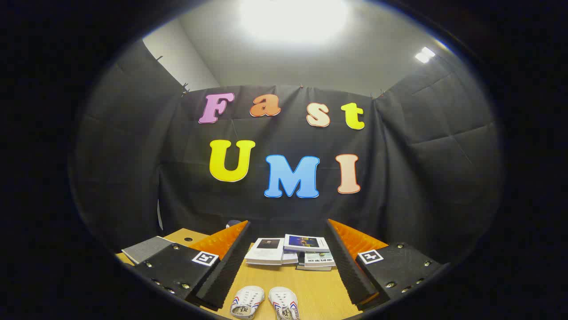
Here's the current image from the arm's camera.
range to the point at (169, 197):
0.85 m
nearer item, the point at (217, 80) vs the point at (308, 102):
the point at (308, 102)
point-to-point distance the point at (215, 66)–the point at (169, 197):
2.92 m
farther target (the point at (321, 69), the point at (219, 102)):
the point at (321, 69)
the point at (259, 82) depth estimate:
2.54 m
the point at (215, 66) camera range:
2.02 m
